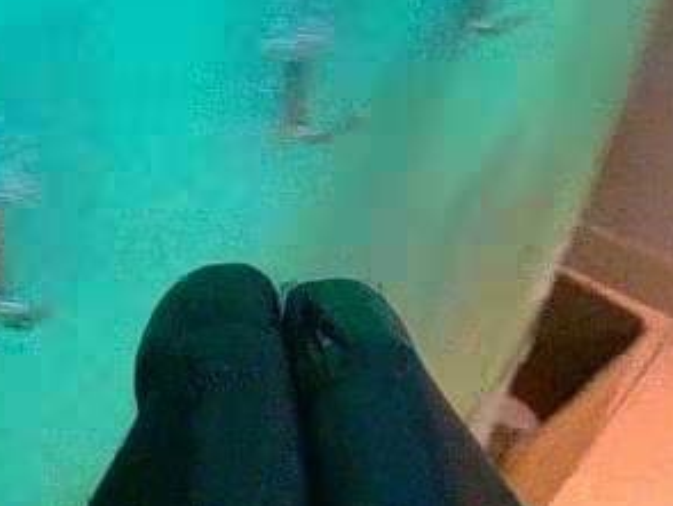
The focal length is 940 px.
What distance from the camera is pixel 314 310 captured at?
0.291 feet

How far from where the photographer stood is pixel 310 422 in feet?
0.244

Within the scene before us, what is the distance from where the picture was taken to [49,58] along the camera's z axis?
0.134 m

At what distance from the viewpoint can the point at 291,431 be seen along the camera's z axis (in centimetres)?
7.1

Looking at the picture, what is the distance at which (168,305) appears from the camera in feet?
0.292

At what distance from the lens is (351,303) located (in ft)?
0.296

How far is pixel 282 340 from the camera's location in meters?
0.086

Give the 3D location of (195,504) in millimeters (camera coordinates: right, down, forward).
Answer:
(-9, 17, 61)

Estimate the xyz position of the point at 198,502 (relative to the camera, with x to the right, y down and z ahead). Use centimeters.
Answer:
(-0.9, 1.7, 6.2)

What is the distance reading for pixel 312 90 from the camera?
0.709 ft

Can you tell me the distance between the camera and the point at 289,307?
9.2cm
